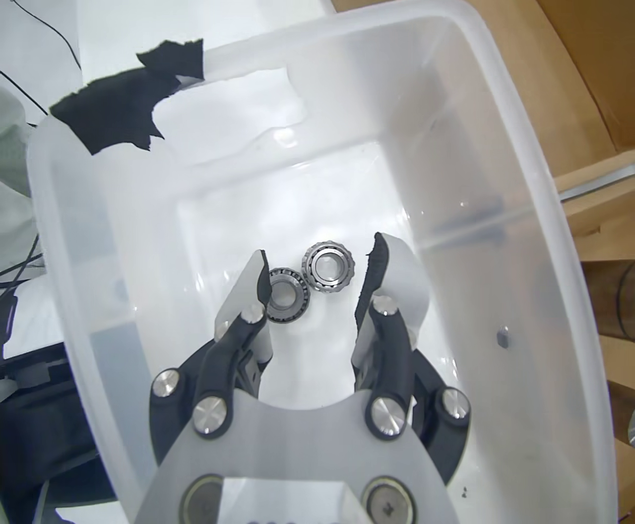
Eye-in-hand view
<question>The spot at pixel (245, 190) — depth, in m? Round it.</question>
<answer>About 0.18 m.</answer>
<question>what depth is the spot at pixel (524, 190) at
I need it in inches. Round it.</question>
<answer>Close to 3 in.</answer>
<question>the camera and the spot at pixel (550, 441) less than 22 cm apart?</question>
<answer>Yes.</answer>
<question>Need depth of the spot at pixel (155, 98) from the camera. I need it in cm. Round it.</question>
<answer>Roughly 9 cm.</answer>
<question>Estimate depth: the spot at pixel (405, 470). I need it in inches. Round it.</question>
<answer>Its depth is about 2 in.</answer>
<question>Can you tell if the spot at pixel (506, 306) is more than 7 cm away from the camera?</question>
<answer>Yes.</answer>
